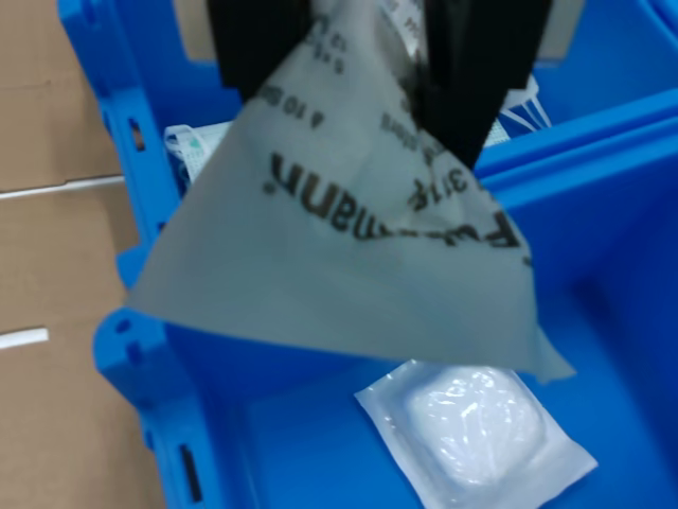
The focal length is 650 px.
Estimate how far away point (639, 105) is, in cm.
24.5
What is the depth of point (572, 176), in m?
0.232
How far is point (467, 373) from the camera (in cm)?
28.7
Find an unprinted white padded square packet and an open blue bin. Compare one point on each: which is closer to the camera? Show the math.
Unprinted white padded square packet: pixel (477, 429), depth ≈ 27.6 cm
Open blue bin: pixel (137, 349), depth ≈ 20.3 cm
Comparison: 20.3 < 27.6
Closer to the camera: open blue bin
